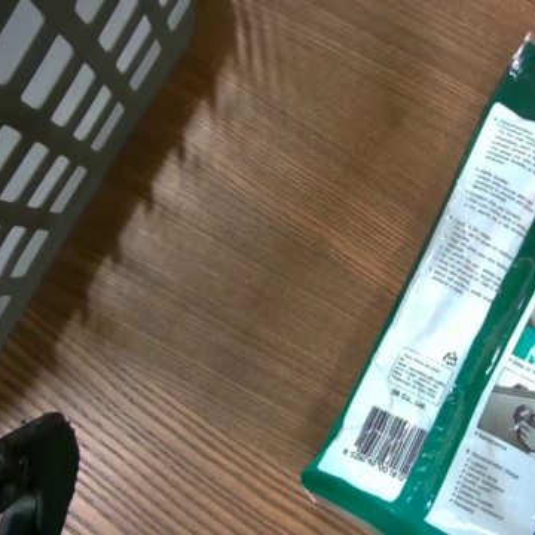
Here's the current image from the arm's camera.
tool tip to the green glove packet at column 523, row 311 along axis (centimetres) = 17.0
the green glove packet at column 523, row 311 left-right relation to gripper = right
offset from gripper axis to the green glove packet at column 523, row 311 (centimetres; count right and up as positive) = [11.2, -7.3]
